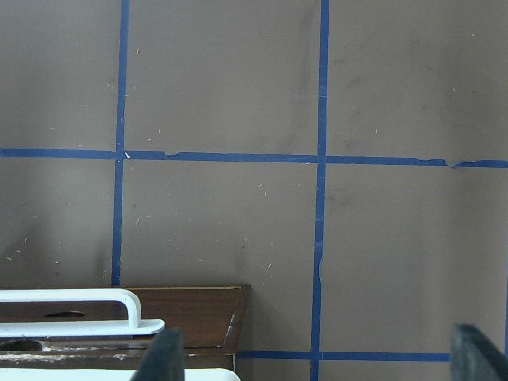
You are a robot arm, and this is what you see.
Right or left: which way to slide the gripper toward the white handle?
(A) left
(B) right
A

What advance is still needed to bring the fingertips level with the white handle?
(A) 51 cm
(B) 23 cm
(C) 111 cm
B

